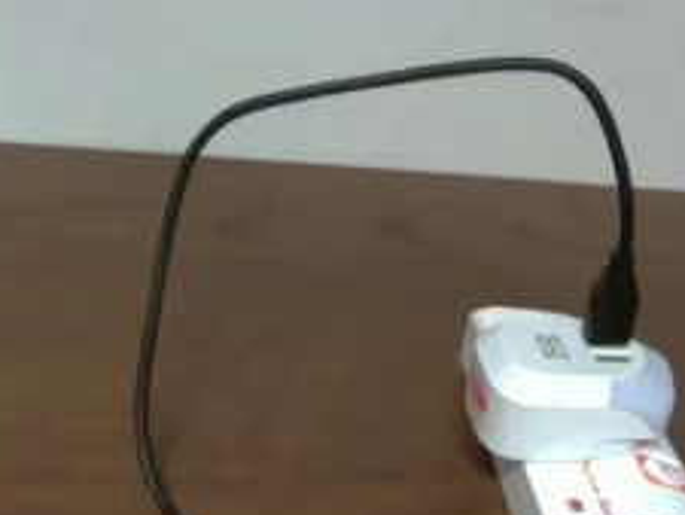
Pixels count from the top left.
Which has the lower depth value, the spot at pixel x=226, y=169 or the spot at pixel x=159, y=242?
The spot at pixel x=159, y=242.
